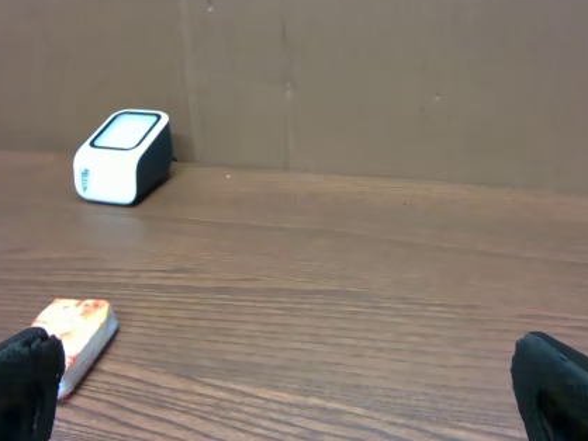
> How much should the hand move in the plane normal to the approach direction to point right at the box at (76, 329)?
left: 16.0 centimeters, down: 15.9 centimeters
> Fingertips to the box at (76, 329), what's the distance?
29.0 centimeters
